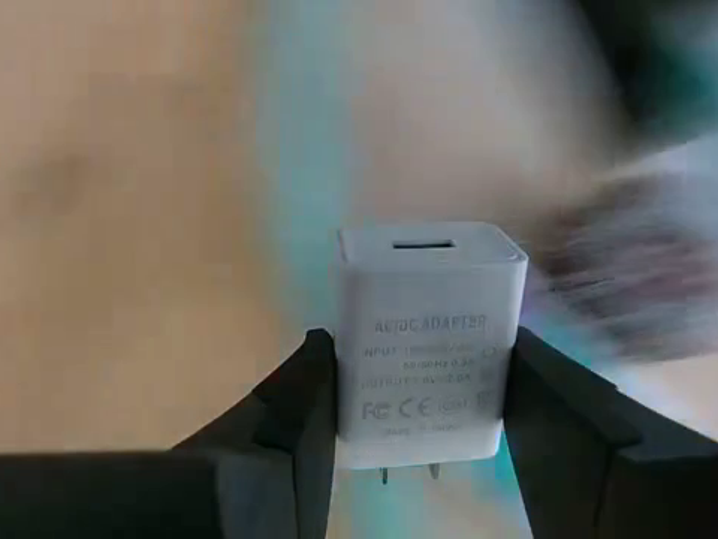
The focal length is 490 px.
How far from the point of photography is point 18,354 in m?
0.136

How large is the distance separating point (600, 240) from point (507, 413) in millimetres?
136

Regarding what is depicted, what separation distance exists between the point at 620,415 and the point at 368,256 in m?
0.044

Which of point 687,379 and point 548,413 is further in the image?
point 687,379

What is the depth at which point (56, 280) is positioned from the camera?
5.71 inches

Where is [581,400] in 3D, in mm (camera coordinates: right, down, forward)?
(32, 19, 69)

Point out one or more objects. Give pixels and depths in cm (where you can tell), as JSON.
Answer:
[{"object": "prongs", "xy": [383, 475]}, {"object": "small white power adapter", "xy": [430, 337], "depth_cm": 8.4}]

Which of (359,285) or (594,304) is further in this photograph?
(594,304)

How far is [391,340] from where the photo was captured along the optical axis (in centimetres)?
8.3

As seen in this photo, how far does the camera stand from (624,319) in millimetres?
188

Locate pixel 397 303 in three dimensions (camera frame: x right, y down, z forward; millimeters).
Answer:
(6, 6, 81)

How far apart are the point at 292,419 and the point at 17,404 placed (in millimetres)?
108

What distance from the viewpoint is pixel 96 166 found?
159 millimetres

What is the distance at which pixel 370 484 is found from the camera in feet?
0.486

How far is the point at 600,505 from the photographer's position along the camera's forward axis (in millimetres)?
60

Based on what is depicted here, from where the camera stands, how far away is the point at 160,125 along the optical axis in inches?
6.67

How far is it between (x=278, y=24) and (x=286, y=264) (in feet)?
0.333
